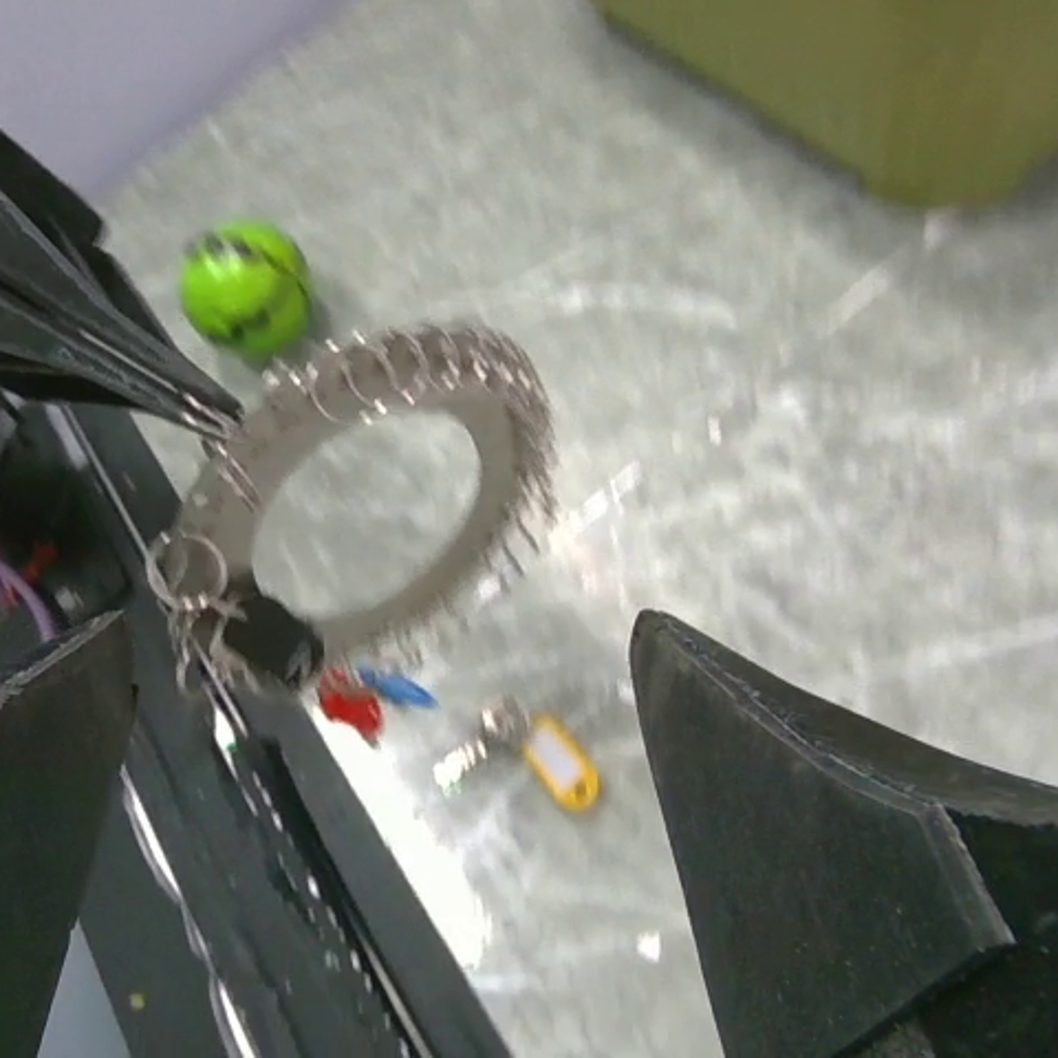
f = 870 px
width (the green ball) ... 3 in
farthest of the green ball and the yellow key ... the green ball
